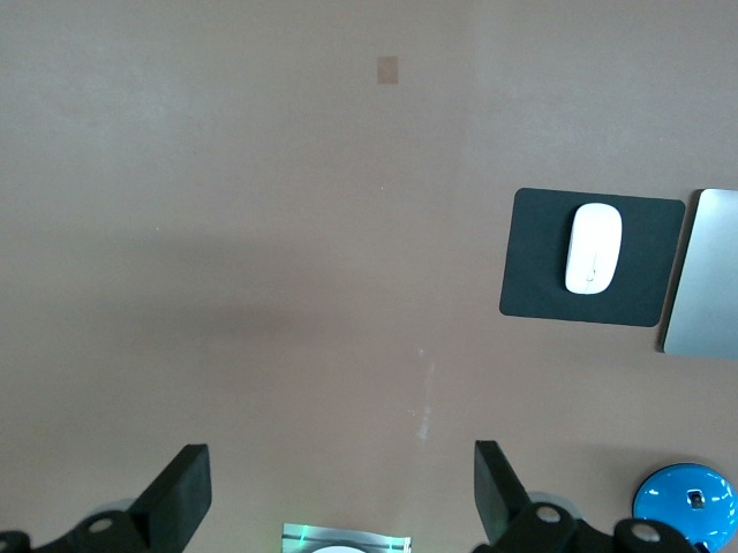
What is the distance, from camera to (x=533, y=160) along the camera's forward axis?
1.746 ft

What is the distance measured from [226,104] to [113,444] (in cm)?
50.7

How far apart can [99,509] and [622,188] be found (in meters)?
0.86

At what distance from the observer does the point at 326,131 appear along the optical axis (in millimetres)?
533

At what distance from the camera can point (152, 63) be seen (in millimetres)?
523

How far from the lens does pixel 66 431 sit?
2.117ft

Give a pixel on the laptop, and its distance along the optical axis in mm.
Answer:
[706, 274], 550 mm

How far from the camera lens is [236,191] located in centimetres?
55.4

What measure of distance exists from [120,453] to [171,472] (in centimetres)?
64.0

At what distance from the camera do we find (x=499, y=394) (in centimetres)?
60.5

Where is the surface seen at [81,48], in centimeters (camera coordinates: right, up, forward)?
(-34.3, 27.4, 52.2)

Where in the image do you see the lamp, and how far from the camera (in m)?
[686,507], 0.612 m

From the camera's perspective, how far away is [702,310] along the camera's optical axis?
56.2 cm

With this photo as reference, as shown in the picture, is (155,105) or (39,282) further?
(39,282)

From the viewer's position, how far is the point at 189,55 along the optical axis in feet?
1.70

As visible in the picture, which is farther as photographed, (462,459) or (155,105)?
(462,459)

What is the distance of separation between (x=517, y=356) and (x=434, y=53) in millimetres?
389

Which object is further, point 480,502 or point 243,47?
point 243,47

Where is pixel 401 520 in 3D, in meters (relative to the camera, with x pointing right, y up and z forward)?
(0.043, -0.354, 0.658)
